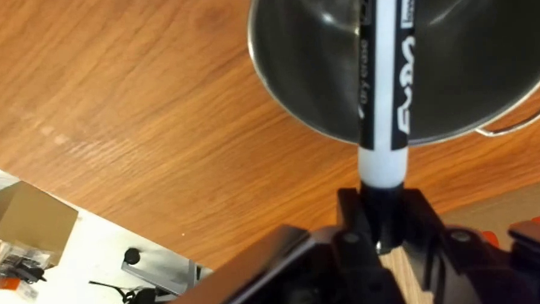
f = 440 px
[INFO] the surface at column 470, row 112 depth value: 16.0 cm
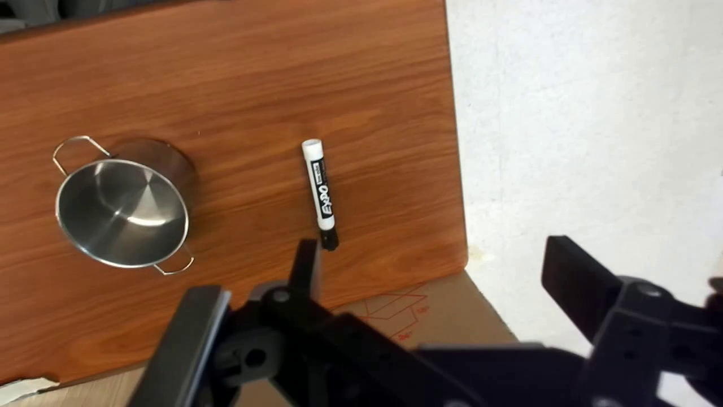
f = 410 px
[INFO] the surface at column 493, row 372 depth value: 8.6 cm
